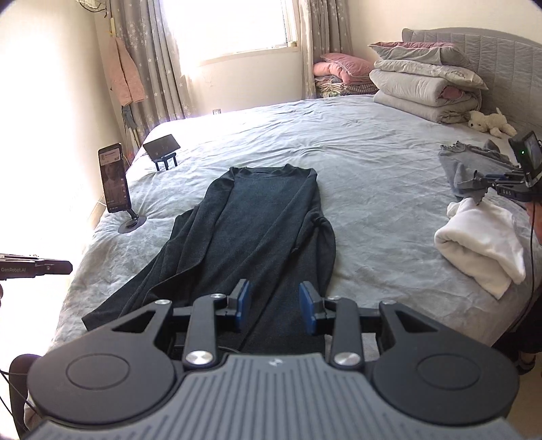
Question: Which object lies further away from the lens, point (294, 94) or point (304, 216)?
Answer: point (294, 94)

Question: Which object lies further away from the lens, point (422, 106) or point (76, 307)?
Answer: point (422, 106)

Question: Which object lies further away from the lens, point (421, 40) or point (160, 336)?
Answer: point (421, 40)

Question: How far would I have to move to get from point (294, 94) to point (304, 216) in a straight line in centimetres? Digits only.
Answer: 248.1

